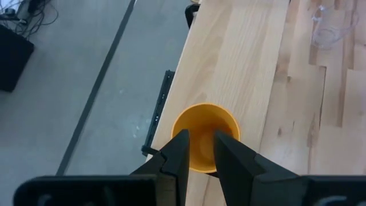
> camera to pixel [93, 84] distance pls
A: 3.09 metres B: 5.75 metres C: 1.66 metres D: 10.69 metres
C
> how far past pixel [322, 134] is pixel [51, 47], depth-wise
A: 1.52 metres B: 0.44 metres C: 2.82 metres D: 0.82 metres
A
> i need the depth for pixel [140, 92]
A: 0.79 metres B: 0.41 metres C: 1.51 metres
C
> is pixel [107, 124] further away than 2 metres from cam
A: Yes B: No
B
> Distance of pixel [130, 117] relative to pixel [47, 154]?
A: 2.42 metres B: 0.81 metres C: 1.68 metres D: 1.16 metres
B
